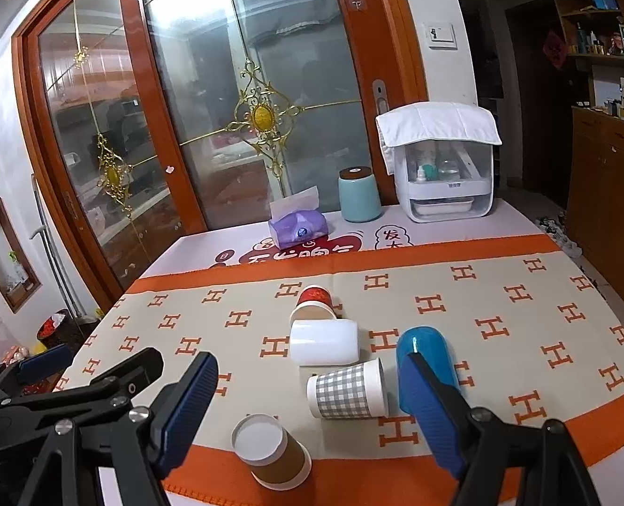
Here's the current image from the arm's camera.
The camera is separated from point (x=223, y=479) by 25 cm.
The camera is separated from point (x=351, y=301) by 50 cm.
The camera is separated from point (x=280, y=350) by 42 cm.
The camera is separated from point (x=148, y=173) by 95 cm.
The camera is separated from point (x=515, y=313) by 37 cm.
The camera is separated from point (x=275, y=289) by 57 cm.
